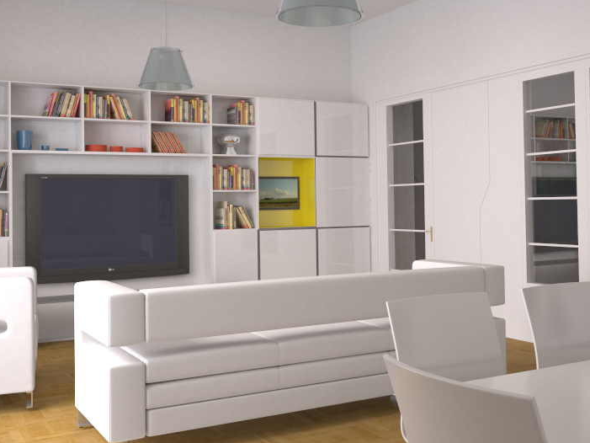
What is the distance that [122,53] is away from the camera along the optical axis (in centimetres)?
795

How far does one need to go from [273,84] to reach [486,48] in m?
2.71

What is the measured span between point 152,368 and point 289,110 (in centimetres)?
507

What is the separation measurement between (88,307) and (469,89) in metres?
4.67

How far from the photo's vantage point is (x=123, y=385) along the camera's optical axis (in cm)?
377

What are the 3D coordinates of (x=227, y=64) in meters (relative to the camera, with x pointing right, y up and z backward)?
(-0.77, 1.80, -8.51)

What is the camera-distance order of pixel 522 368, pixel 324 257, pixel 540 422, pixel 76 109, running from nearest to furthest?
pixel 540 422 < pixel 522 368 < pixel 76 109 < pixel 324 257

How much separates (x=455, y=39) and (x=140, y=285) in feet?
13.7

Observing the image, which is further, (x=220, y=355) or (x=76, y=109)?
(x=76, y=109)

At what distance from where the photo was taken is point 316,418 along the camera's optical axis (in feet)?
14.8

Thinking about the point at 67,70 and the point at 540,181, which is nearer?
the point at 540,181

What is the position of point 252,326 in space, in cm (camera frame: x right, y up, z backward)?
(-23, -57, -409)

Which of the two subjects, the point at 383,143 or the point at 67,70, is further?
the point at 383,143

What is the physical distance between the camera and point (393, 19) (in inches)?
333

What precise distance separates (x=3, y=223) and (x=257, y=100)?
2.91 m

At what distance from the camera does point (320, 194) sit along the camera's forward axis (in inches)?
341

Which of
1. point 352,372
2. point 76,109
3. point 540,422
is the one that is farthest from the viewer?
point 76,109

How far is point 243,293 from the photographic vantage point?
13.3ft

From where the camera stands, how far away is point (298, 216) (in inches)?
349

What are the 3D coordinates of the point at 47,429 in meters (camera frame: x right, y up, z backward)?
(-1.43, -1.20, -4.44)

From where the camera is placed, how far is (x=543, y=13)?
6.44m

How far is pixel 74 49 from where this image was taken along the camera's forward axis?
772cm

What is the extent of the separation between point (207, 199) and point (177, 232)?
48 cm
